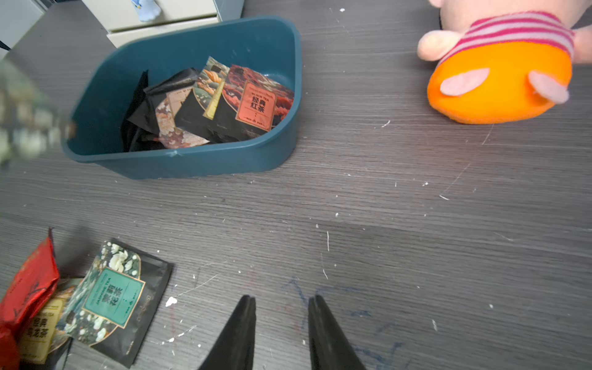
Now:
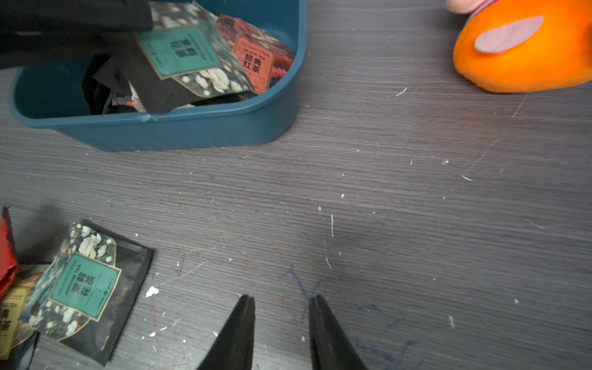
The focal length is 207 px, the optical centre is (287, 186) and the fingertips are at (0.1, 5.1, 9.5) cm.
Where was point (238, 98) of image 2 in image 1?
[246, 133]
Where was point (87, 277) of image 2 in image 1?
[116, 289]
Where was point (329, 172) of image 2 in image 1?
[324, 194]
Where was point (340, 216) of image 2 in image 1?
[335, 232]
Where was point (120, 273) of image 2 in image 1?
[144, 285]
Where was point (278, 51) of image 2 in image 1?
[280, 93]
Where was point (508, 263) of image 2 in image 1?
[483, 272]
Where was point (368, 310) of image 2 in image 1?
[361, 315]
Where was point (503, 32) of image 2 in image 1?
[460, 79]
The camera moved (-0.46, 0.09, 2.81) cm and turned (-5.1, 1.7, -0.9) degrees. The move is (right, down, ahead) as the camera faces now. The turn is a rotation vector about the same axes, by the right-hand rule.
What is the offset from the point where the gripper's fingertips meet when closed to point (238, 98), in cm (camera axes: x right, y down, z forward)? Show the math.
Match in image 1: (246, 133)
Lens distortion: small, but non-square pixels can throw off triangulation
Depth ≈ 16.3 cm
Right of the camera ≈ -3.9 cm
Down from the camera ≈ -6.5 cm
From the fingertips = (right, down, depth) - fingertips = (-3.9, -6.5, 16.3) - (0.1, 5.1, 9.5) = (-4.0, -11.6, 6.8) cm
Is that point where the fingertips would close? no
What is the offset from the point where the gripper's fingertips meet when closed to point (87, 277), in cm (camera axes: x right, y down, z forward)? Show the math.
Match in image 1: (116, 289)
Lens distortion: small
Without the rotation = (116, 289) rotated by (5.1, -1.7, 0.9) degrees = (111, 266)
Shift in x = 111 - 87 = 24 px
Pixels from centre = 111 - 287 = -176 px
Depth = (focal length · move right - pixels from centre · move ahead) / shift = (207 · (-0.46) - (-176) · 2.81) / 24 = (-95.22 - (-494.56)) / 24 = 399.34 / 24 = 16.6 cm
Right of the camera ≈ -16.0 cm
Down from the camera ≈ 6.9 cm
From the fingertips = (right, down, depth) - fingertips = (-16.0, 6.9, 16.6) - (0.1, 5.1, 9.5) = (-16.1, 1.8, 7.1) cm
Is that point where the fingertips would close? no
